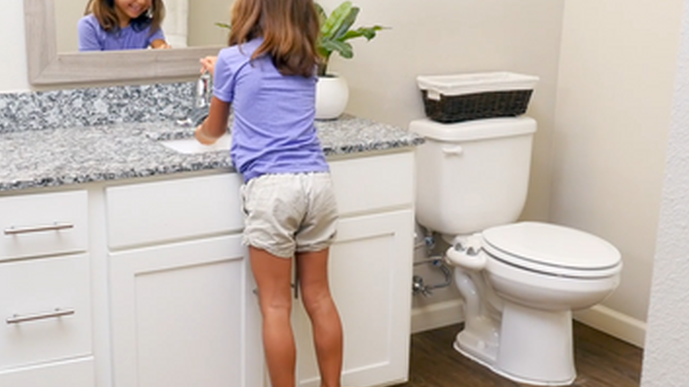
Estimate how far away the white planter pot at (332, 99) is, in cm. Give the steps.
Opposite edges: (332, 73), (332, 119)
Physical size ≈ 12.2 cm
Apparent size = 119 − 73 = 46 px
Focal length ≈ 1040 px
Depth = focal length × physical size ÷ apparent size = 1040 × 12.2 ÷ 46 = 275.8 cm
